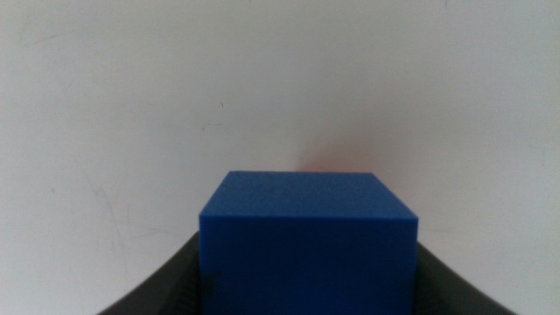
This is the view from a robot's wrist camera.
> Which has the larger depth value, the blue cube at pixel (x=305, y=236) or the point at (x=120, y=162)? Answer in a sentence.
Of the pair the blue cube at pixel (x=305, y=236) and the point at (x=120, y=162), the one farther out is the point at (x=120, y=162).
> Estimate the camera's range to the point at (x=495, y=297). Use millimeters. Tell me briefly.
The depth of the point at (x=495, y=297) is 246 millimeters.
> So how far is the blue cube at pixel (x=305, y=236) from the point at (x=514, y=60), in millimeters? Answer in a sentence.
Between the blue cube at pixel (x=305, y=236) and the point at (x=514, y=60), the distance is 204 millimeters.
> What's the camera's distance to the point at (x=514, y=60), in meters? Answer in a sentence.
In this image, the depth of the point at (x=514, y=60) is roughly 0.24 meters.
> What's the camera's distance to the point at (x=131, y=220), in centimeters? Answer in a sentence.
The point at (x=131, y=220) appears at a camera distance of 25 centimeters.
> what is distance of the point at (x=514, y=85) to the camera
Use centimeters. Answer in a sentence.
The point at (x=514, y=85) lies at roughly 24 centimeters from the camera.
